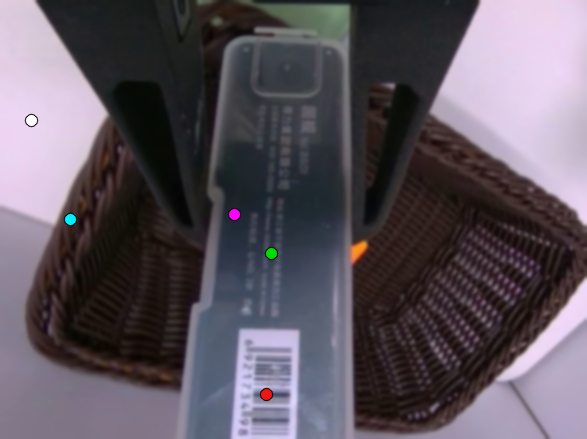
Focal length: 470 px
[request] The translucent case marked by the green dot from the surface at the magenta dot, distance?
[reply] 0.5 in
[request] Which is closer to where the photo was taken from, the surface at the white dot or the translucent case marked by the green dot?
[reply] the translucent case marked by the green dot
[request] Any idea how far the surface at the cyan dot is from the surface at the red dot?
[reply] 5.8 in
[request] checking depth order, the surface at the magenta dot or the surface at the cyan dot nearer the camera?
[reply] the surface at the magenta dot
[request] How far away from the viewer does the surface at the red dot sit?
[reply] 3.6 in
